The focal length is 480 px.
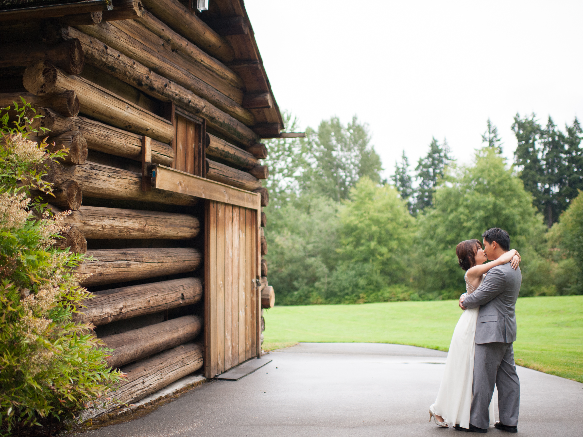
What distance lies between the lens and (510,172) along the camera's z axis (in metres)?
37.8

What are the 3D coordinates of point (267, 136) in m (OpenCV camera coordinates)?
(-0.52, -1.76, 10.22)

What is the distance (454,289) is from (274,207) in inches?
650

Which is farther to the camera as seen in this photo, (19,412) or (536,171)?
(536,171)

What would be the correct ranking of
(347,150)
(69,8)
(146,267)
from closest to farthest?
1. (69,8)
2. (146,267)
3. (347,150)

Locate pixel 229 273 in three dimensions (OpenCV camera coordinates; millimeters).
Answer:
(-1038, 932, 8010)

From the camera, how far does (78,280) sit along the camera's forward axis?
3.98 meters

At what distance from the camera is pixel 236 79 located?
28.9 feet

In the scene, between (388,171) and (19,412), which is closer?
(19,412)

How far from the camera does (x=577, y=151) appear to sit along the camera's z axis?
5535 centimetres

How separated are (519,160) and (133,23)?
60.2 m

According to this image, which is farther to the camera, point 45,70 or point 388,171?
point 388,171

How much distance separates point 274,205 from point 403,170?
3082 centimetres

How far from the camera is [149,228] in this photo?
6.00 meters

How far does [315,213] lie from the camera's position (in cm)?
4277

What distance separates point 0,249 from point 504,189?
38783 mm

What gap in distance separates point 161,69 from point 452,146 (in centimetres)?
6552

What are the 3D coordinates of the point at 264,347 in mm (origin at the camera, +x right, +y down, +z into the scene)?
(-682, 3204, 11818)

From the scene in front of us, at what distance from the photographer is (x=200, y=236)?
754 cm

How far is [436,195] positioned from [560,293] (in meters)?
12.2

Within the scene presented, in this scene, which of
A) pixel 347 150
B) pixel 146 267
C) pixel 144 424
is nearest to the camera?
pixel 144 424

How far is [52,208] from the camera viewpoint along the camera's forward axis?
170 inches

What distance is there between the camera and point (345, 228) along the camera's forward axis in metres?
42.6
